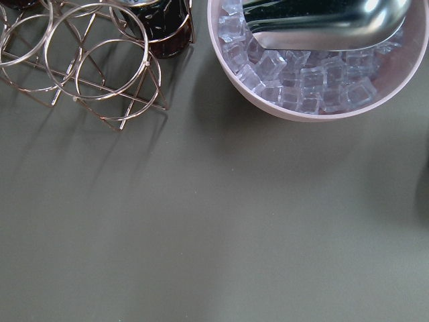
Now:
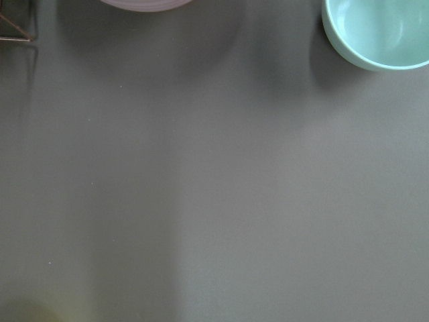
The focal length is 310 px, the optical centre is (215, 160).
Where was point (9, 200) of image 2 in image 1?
[100, 247]
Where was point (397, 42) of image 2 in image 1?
out of view
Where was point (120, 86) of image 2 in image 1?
[233, 169]
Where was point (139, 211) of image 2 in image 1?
[219, 294]
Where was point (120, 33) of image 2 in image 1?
[244, 122]
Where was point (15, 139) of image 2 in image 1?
[123, 191]
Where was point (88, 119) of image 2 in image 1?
[195, 192]
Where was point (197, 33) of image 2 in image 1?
[314, 140]
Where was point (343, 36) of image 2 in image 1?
out of view
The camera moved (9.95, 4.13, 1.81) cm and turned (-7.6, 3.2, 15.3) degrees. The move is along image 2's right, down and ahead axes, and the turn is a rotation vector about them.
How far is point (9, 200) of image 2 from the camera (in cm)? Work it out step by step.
In image 1: (100, 247)
Lens distortion: small
Corrected for the turn = (100, 247) rotated by (7.6, -3.2, -15.3) degrees = (106, 235)
Disparity in x = 106 − 9 = 97 px
Pixels from centre = 106 − 215 = -109 px
Depth = (focal length × move right − pixels from centre × move ahead) ÷ disparity = (310 × 9.95 − (-109) × 1.81) ÷ 97 = (3084.5 − (-197.29)) ÷ 97 = 3281.79 ÷ 97 = 33.8 cm
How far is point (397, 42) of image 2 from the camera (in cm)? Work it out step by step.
In image 1: out of view, so can't triangulate
Depth ≈ 33.4 cm
